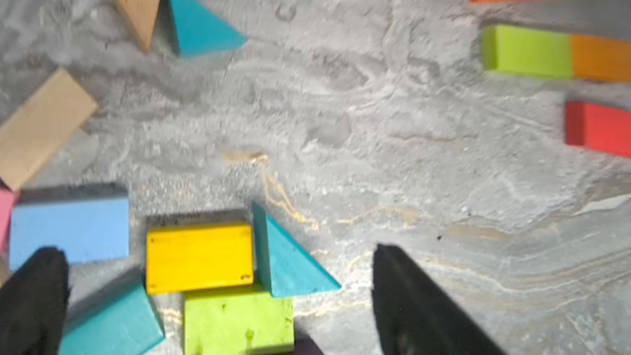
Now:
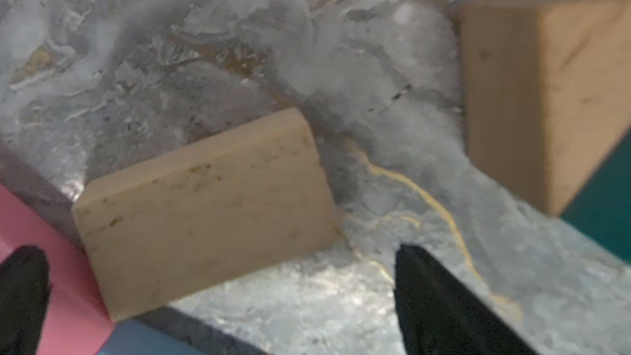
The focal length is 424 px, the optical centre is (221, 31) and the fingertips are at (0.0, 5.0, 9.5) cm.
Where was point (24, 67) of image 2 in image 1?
out of view
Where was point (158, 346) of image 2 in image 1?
[44, 199]
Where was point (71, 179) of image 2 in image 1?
out of view
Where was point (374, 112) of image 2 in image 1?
[100, 56]
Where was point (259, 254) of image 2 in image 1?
[64, 128]
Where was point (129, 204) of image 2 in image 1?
[3, 136]
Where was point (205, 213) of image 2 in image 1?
[36, 123]
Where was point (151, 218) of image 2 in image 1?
[14, 136]
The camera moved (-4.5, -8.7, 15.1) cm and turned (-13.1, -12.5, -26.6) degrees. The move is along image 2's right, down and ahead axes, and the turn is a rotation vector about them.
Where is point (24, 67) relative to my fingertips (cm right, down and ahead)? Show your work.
Same point in image 1: out of view, so can't triangulate
Estimated depth ≈ 11.4 cm
Right of the camera = (x - centre x) · depth / focal length = (24 - 221) · 11.4 / 424 = -5.3 cm
Down from the camera = (y - centre y) · depth / focal length = (67 - 31) · 11.4 / 424 = 1.0 cm
Offset = (right, down, depth) - fingertips = (-5.3, 1.0, 11.4) - (0.0, 5.0, 9.5) = (-5.3, -4.0, 1.9) cm
Between the fingers? no
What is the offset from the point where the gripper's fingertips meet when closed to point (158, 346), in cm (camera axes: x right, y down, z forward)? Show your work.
Same point in image 1: (44, 199)
Lens distortion: small
With the camera's turn undone = (44, 199) rotated by (13.1, 12.5, 26.6) degrees = (119, 25)
Parallax in y = 25 - 346 = -321 px
Pixels from centre = 25 - 31 = -6 px
Depth = (focal length · move down - pixels from centre · move ahead) / parallax = (424 · (-8.7) - (-6) · 15.1) / (-321) = (-3688.8 - (-90.6)) / (-321) = -3598.2 / (-321) = 11.2 cm
Right of the camera ≈ -1.7 cm
Down from the camera ≈ 7.8 cm
Offset = (right, down, depth) - fingertips = (-1.7, 7.8, 11.2) - (0.0, 5.0, 9.5) = (-1.7, 2.8, 1.7) cm
Between the fingers? no
